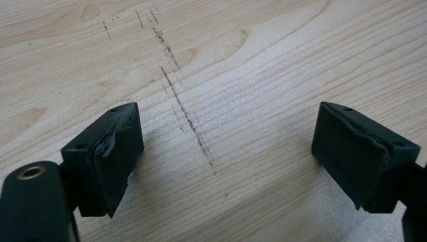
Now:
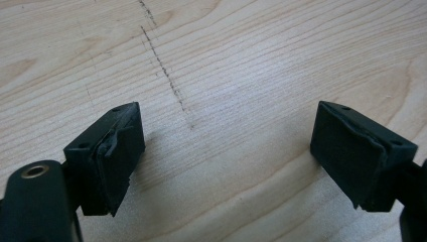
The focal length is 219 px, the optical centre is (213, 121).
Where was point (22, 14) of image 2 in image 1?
[30, 53]
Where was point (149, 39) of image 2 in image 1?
[171, 84]
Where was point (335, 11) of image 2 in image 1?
[374, 49]
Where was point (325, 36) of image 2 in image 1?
[366, 80]
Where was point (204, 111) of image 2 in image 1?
[238, 175]
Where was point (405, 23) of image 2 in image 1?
out of view
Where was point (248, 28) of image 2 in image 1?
[280, 70]
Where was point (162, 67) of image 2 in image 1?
[188, 118]
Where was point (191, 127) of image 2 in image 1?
[225, 195]
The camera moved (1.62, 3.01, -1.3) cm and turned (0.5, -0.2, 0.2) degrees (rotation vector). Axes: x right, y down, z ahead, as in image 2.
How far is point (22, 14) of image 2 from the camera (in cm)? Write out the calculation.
In image 1: (30, 53)
Lens distortion: small
Corrected for the turn = (30, 53) rotated by (-0.5, 0.2, -0.2) degrees = (32, 56)
Parallax in y = 56 − 14 = 42 px
Pixels from centre = 56 − 121 = -65 px
Depth = (focal length × move down − pixels from centre × move ahead) ÷ parallax = (219 × 3.01 − (-65) × (-1.3)) ÷ 42 = (659.19 − 84.5) ÷ 42 = 574.69 ÷ 42 = 13.7 cm
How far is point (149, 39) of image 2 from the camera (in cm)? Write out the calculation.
In image 1: (171, 84)
Lens distortion: small
Corrected for the turn = (171, 84) rotated by (-0.5, 0.2, -0.2) degrees = (172, 86)
Parallax in y = 86 − 39 = 47 px
Pixels from centre = 86 − 121 = -35 px
Depth = (focal length × move down − pixels from centre × move ahead) ÷ parallax = (219 × 3.01 − (-35) × (-1.3)) ÷ 47 = (659.19 − 45.5) ÷ 47 = 613.69 ÷ 47 = 13.1 cm
